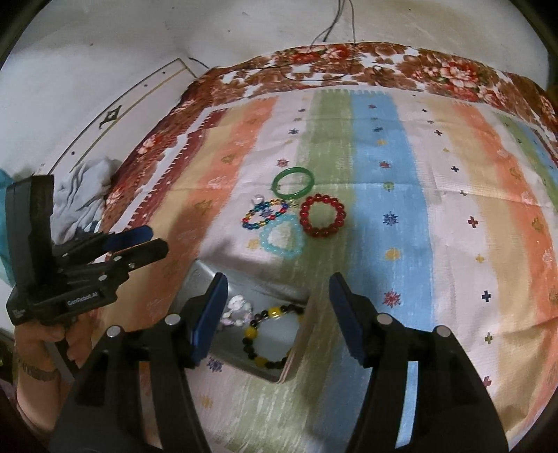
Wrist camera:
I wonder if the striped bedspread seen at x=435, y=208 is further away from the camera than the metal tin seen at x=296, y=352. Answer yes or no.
yes
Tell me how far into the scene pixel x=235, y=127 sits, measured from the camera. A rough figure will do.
22 inches
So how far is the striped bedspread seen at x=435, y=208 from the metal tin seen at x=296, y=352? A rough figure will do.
11 inches
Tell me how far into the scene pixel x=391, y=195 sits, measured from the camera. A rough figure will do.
12 inches
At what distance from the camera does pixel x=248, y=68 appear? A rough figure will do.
32 inches
